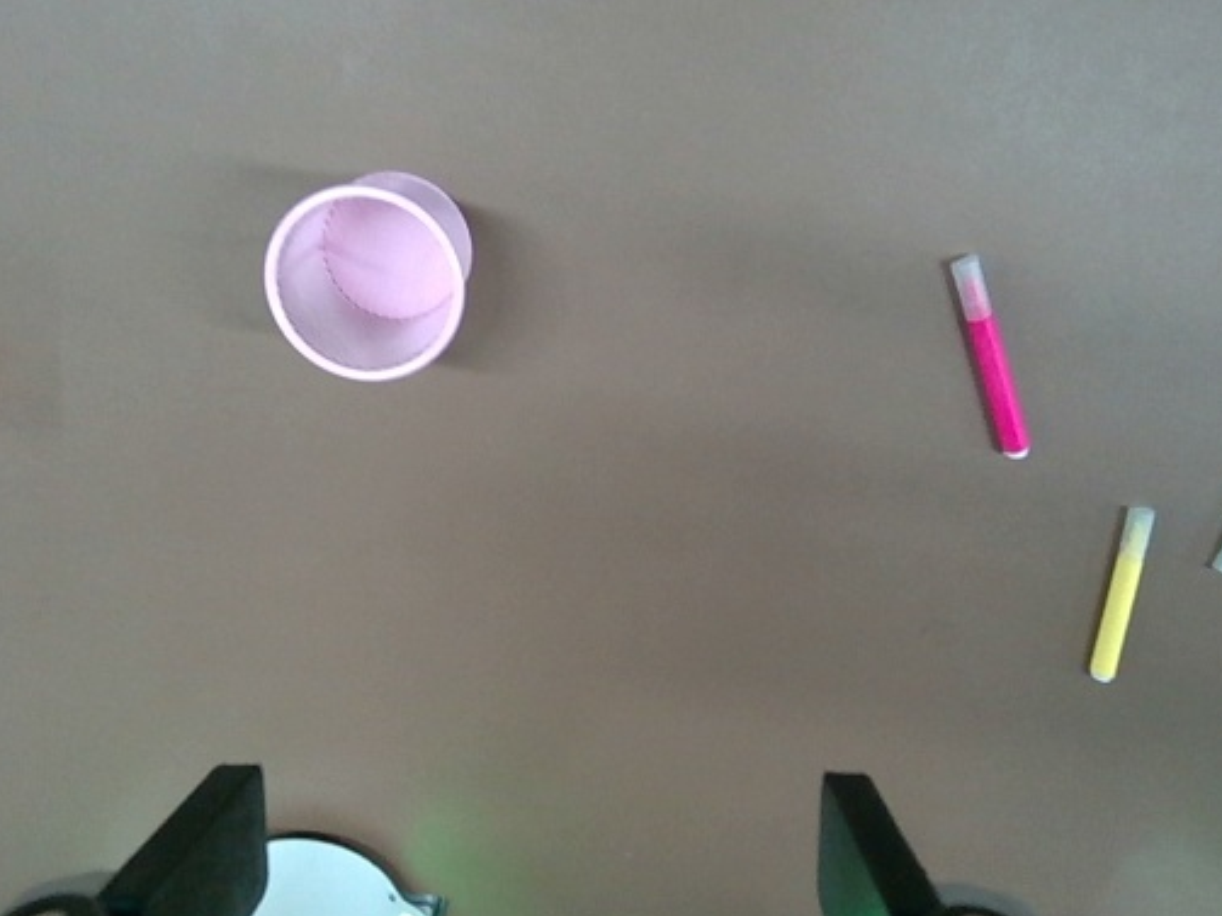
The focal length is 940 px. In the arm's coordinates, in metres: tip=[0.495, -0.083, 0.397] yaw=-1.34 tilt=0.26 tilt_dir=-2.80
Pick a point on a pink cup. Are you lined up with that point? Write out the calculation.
Pink cup: pixel (368, 278)
Going straight down, the gripper lands at: (560, 347)
Offset right in the picture ≈ -0.105 m
Offset up in the picture ≈ 0.044 m
Picture right, in the arm's axes = (cos(yaw), sin(yaw)) = (cos(-1.34), sin(-1.34)) = (0.229, -0.973)
Picture up, in the arm's axes = (-sin(yaw), cos(yaw)) = (0.973, 0.229)
Move = offset right × picture right + offset up × picture up = -0.105 × (0.229, -0.973) + 0.044 × (0.973, 0.229) = (0.019, 0.112) m
Goal = tip + move = (0.495, -0.083) + (0.019, 0.112) = (0.514, 0.029) m
Distance to move = √(0.019² + 0.112²) = 0.114 m
Lined up (within 0.02 m)? 0.114 ≥ 0.02, so no
